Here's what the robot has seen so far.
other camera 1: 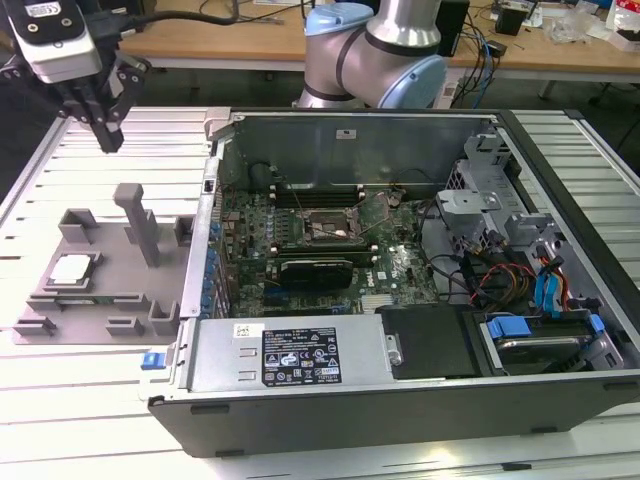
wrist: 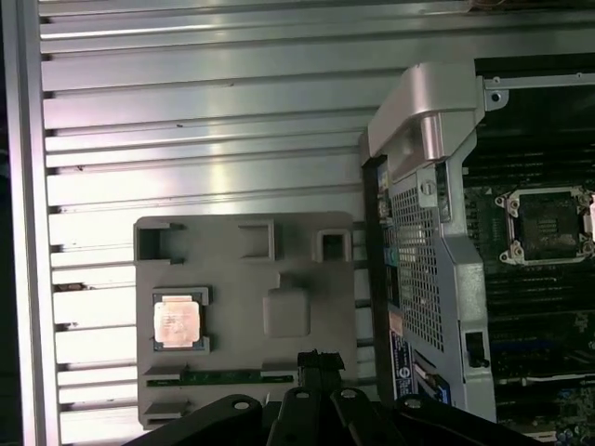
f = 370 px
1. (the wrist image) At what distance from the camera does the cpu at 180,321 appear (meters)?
Around 0.349 m.
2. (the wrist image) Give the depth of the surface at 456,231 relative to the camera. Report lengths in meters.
Around 0.224 m.
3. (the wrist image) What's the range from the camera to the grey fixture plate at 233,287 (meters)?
Around 0.366 m.
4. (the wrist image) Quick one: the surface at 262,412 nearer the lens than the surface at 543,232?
Yes.
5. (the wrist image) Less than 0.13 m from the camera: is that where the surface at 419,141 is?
No.
